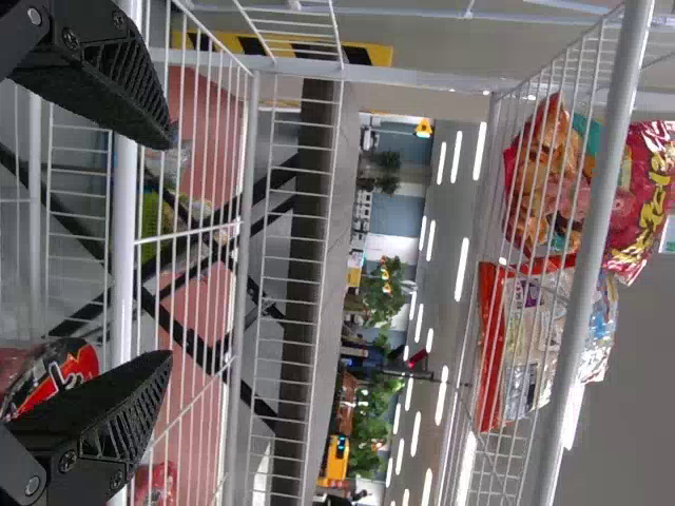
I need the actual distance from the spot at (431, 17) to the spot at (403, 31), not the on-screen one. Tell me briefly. Just about 10 cm.
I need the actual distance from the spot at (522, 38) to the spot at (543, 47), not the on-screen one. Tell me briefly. Just about 8 cm.
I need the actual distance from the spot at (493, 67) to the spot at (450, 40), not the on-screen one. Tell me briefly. Just about 17 cm.
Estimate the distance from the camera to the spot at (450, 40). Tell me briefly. That's 139 cm.
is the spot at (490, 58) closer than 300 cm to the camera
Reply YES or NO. YES
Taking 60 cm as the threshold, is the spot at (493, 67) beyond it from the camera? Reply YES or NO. YES
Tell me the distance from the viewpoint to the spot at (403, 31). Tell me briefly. Around 140 cm.
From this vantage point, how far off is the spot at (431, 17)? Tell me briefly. That's 138 cm.
